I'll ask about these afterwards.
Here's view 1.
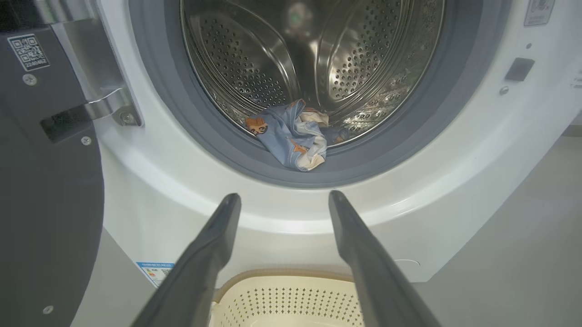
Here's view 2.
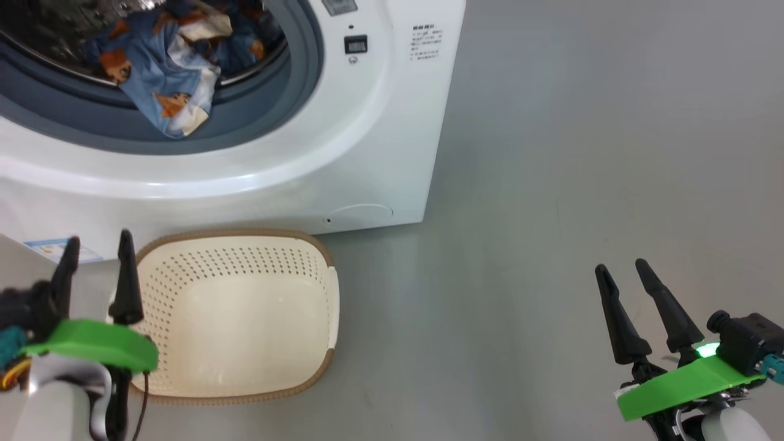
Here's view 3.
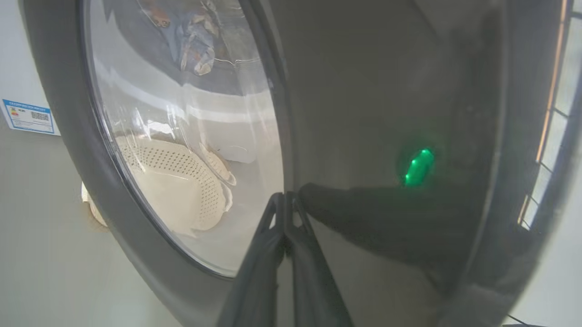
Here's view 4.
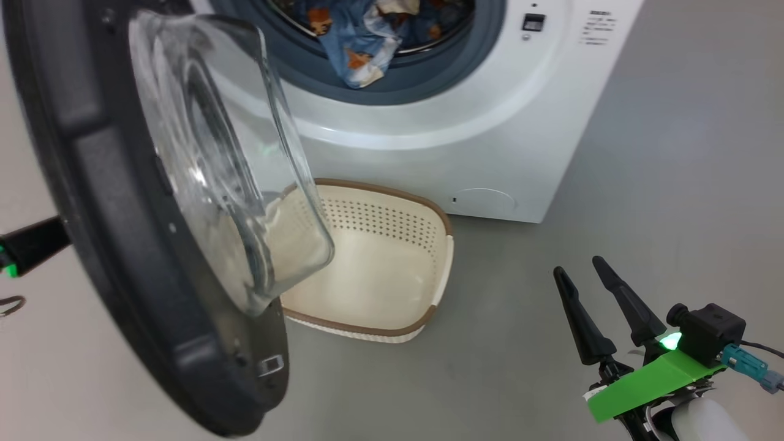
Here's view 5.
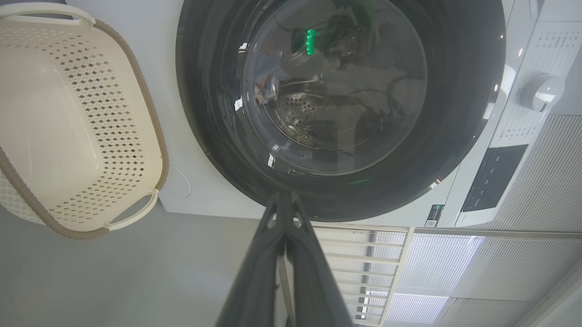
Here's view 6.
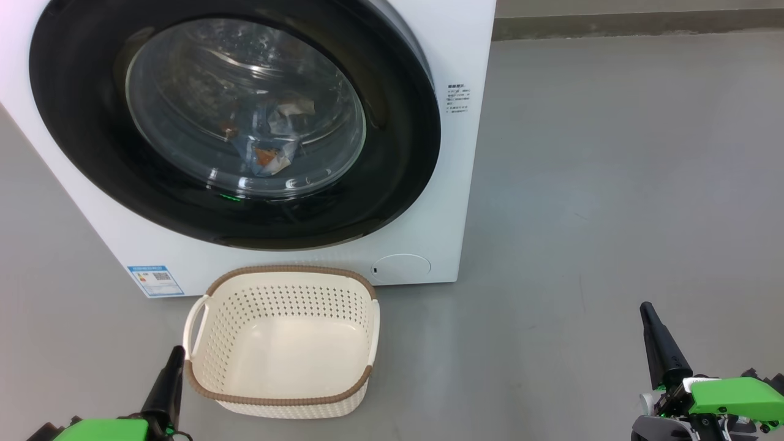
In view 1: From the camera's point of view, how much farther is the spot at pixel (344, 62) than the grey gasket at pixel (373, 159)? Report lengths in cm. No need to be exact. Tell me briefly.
Estimated 20 centimeters.
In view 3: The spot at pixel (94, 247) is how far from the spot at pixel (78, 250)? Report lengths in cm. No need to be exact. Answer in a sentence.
My estimate is 3 centimeters.
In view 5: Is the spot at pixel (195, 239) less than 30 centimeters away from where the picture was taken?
no
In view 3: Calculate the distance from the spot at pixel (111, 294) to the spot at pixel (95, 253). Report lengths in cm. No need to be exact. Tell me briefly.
About 9 centimeters, straight-line.
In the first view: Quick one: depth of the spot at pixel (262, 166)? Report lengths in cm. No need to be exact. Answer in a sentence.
I'd estimate 26 centimeters.
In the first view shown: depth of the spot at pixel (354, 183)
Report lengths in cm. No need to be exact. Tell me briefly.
Roughly 29 centimeters.
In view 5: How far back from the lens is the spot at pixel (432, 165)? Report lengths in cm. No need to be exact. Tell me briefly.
Maybe 35 centimeters.
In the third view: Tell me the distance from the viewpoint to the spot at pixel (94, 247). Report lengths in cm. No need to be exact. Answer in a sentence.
I'd estimate 46 centimeters.
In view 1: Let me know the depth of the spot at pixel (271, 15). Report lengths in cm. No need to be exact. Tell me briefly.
Roughly 42 centimeters.
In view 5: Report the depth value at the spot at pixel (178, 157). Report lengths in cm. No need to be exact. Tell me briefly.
47 centimeters.
